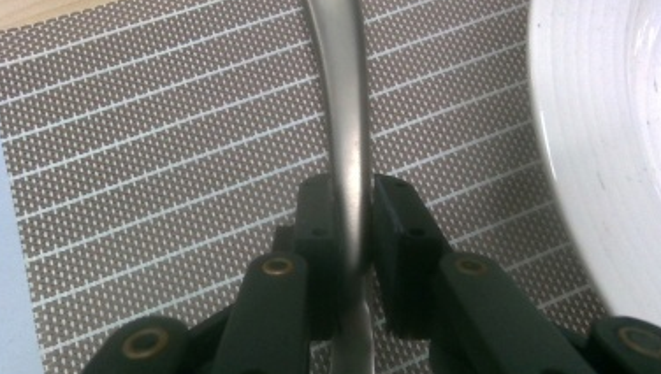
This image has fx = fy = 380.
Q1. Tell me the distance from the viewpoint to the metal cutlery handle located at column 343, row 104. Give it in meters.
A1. 0.104 meters

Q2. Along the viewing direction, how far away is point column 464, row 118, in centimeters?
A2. 11.9 centimeters

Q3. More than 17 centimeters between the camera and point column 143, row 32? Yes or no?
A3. no

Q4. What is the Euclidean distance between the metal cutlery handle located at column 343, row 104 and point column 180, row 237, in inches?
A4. 2.3 inches

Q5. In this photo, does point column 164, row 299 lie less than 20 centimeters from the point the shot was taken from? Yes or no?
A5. yes

